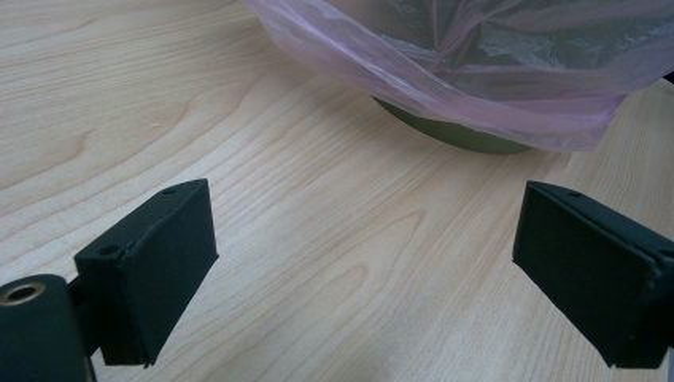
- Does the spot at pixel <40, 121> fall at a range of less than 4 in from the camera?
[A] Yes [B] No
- [B] No
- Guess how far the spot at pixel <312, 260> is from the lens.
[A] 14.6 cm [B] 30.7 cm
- [A] 14.6 cm
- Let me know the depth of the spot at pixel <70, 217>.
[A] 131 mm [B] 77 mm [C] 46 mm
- [A] 131 mm
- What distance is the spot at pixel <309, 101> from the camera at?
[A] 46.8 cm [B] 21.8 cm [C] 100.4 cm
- [B] 21.8 cm
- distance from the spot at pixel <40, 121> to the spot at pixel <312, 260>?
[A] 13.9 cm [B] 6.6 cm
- [A] 13.9 cm
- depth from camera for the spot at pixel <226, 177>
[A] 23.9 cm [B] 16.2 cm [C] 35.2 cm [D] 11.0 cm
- [B] 16.2 cm
